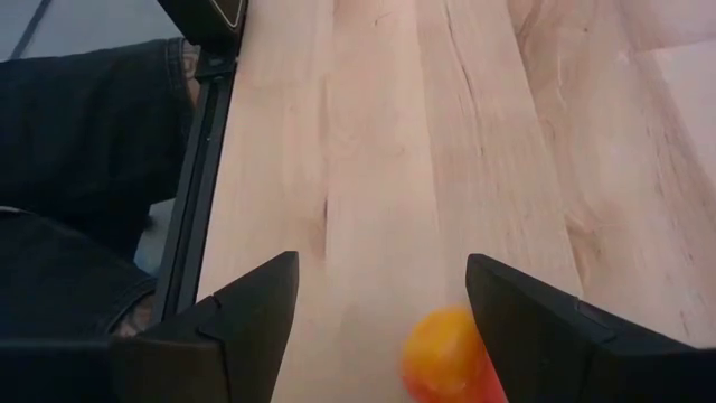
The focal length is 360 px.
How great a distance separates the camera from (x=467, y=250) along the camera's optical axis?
0.139m

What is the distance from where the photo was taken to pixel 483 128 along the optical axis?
0.519 feet

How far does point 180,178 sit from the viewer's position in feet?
0.592

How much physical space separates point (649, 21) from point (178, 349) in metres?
0.219

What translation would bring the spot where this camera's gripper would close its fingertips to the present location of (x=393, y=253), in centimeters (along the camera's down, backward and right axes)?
(0.1, -3.5, 0.4)

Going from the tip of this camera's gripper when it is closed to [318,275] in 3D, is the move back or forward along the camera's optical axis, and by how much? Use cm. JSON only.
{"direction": "forward", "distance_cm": 3.8}

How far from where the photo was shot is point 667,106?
0.145 metres

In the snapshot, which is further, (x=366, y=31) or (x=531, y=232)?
(x=366, y=31)

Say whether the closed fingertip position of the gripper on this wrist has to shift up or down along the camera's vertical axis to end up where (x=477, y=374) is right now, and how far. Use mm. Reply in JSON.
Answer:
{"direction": "down", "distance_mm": 32}

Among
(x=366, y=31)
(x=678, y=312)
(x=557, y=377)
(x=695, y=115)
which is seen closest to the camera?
(x=557, y=377)

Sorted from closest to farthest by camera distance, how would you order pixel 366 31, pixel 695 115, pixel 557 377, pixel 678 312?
pixel 557 377, pixel 678 312, pixel 695 115, pixel 366 31

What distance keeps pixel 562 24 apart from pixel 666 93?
56mm

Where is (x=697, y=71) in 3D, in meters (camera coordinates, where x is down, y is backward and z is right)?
(-0.055, -0.148, 0.141)

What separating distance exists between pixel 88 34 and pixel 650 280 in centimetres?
208.0

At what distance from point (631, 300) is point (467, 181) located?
0.069 metres

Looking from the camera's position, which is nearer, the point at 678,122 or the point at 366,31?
the point at 678,122

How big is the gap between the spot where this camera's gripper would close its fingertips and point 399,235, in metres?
0.038

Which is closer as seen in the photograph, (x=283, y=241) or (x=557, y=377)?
(x=557, y=377)

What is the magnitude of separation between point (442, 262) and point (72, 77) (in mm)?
349

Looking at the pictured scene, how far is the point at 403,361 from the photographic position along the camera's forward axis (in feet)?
0.379

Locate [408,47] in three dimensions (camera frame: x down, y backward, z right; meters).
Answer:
(-0.081, -0.186, 0.028)

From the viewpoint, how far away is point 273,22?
21.6 cm

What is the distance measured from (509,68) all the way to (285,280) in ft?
0.471

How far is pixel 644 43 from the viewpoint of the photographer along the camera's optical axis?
15.9 cm

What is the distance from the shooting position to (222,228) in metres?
0.165

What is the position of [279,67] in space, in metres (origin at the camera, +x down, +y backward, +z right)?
(-0.075, -0.200, -0.042)

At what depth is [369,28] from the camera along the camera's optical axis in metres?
0.198
